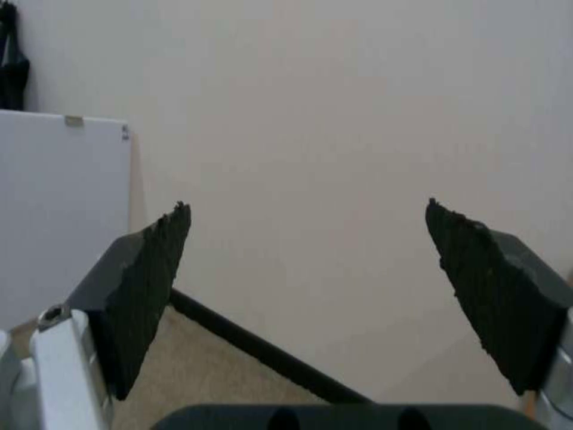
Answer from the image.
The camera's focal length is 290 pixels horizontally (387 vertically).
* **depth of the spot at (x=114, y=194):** 887 mm
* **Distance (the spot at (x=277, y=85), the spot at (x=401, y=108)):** 282 mm
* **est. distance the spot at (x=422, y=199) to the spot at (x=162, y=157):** 717 mm
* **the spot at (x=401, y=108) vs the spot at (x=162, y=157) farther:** the spot at (x=162, y=157)
